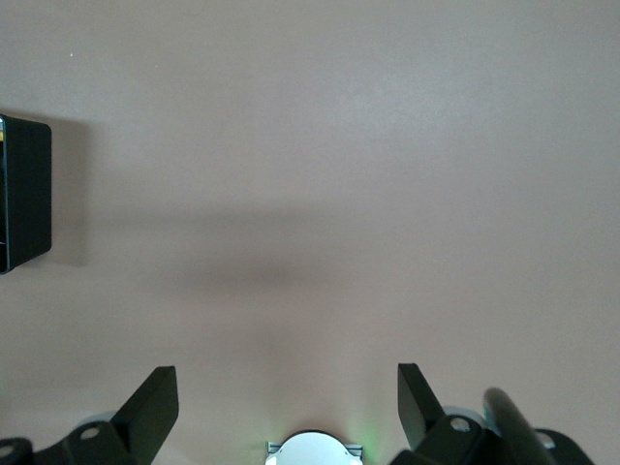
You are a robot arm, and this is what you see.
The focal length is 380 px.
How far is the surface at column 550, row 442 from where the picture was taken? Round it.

Approximately 4 in.

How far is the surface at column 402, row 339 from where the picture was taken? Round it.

Approximately 26 in.

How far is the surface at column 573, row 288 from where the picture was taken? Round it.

Approximately 25 in.

